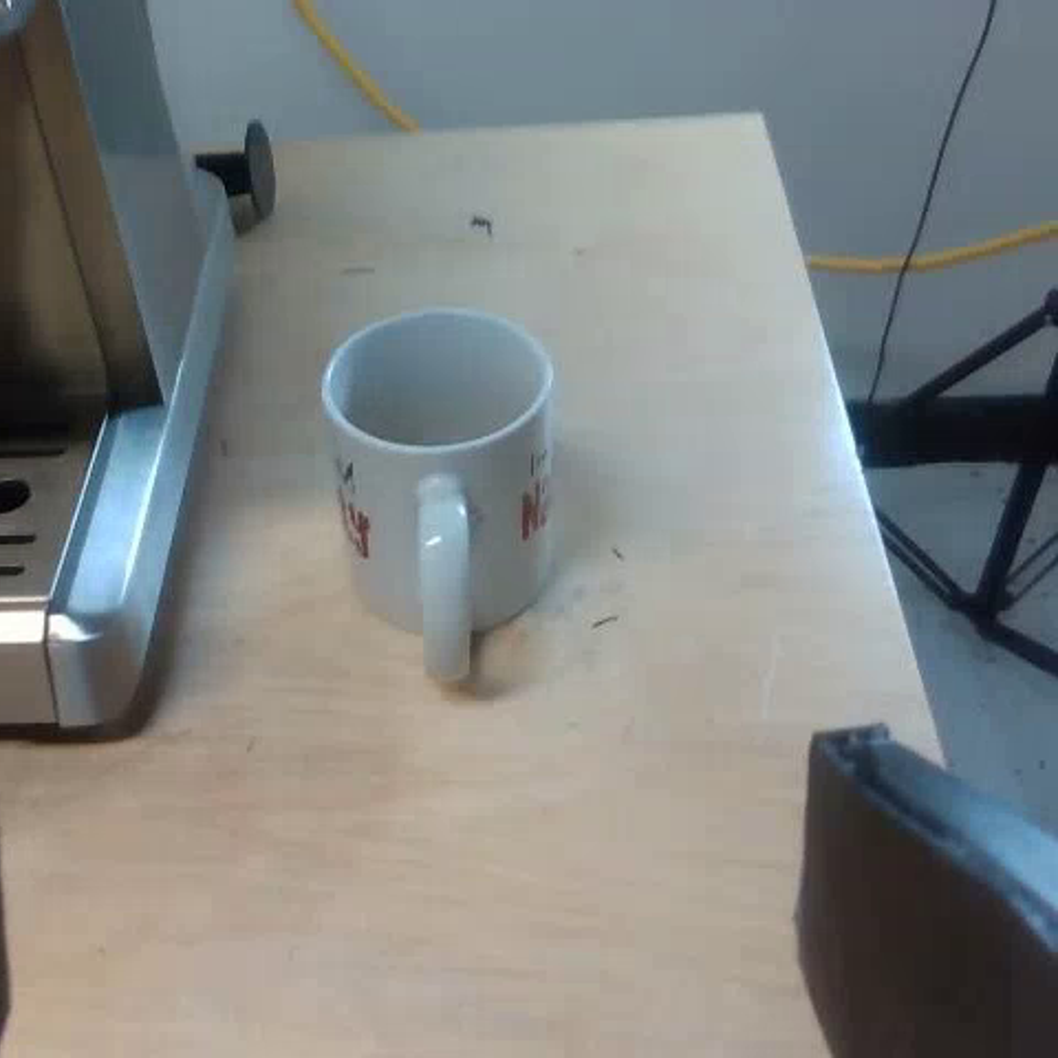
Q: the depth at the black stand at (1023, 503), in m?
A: 1.34 m
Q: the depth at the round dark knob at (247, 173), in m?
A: 0.70 m
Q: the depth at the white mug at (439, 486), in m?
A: 0.45 m
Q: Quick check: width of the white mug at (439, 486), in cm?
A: 7 cm
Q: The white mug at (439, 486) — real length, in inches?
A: 5 in
